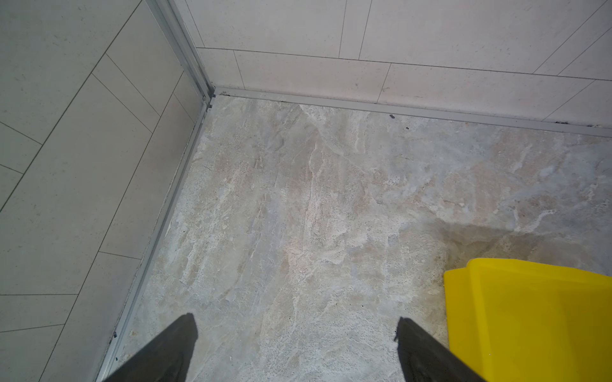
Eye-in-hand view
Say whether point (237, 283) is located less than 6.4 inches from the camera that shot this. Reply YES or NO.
NO
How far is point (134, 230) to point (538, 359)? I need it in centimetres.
In the real scene, point (134, 230) and point (538, 359) are separated by 64.3 centimetres, point to point.
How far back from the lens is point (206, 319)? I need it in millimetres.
Point (206, 319) is at a depth of 326 millimetres.
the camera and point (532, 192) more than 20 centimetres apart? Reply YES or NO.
YES
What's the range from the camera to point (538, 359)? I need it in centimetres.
From the lens, point (538, 359) is about 29.0 centimetres away.
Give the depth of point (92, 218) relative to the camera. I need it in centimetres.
The camera is separated from point (92, 218) by 31.2 centimetres.
